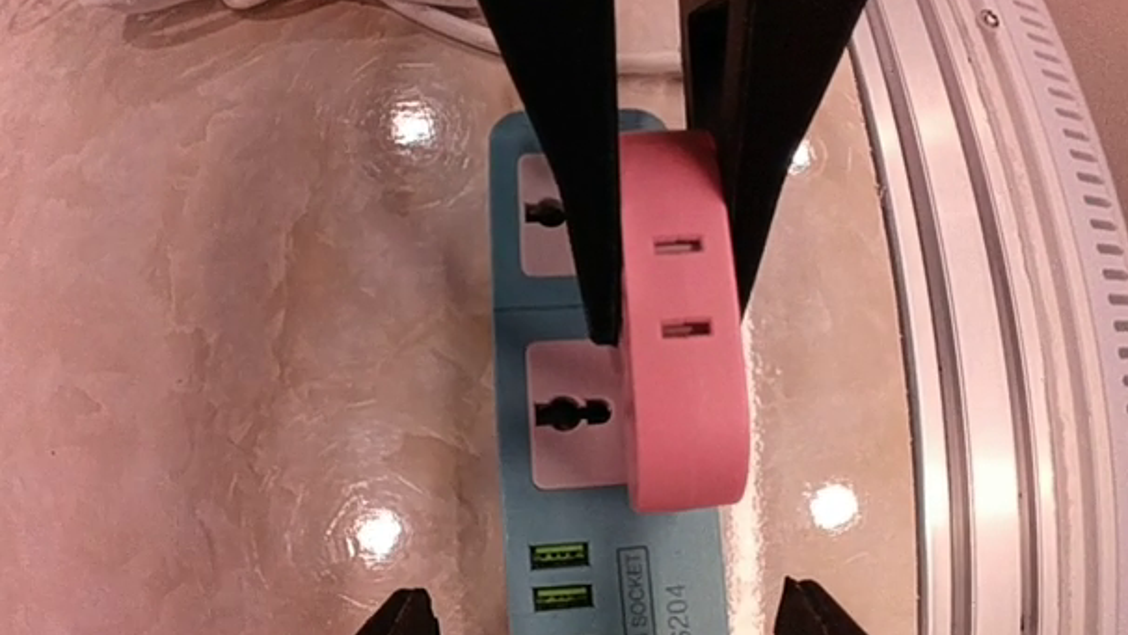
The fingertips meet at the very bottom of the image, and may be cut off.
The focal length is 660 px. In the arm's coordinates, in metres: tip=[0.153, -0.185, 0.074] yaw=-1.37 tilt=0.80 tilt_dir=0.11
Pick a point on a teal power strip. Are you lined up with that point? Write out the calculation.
Teal power strip: pixel (618, 609)
Going straight down, the gripper lands at: (588, 588)
Error right in the image ≈ 0.006 m
Error up in the image ≈ -0.004 m
Image right, in the arm's axes = (cos(yaw), sin(yaw)) = (cos(-1.37), sin(-1.37)) = (0.199, -0.980)
Image up, in the arm's axes = (-sin(yaw), cos(yaw)) = (0.980, 0.199)
Move = error right * image right + error up * image up = 0.006 * (0.199, -0.980) + (-0.004) * (0.980, 0.199) = (-0.003, -0.007) m
Target = tip + move = (0.153, -0.185) + (-0.003, -0.007) = (0.150, -0.192) m
Length of the move = sqrt((-0.003)^2 + (-0.007)^2) = 0.008 m
Lined up (within 0.02 m)? 0.008 < 0.02, so yes
